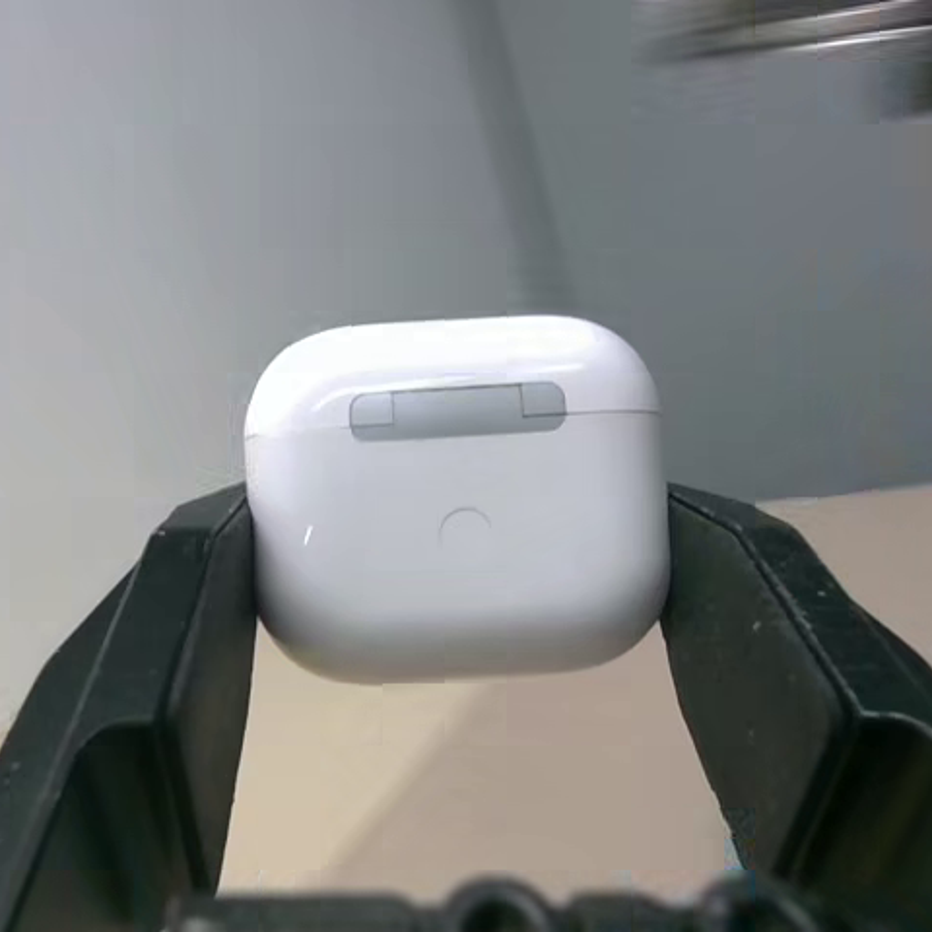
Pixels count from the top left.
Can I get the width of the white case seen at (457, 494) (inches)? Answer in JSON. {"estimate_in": 1.9}
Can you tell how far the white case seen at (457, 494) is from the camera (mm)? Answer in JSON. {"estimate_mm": 86}
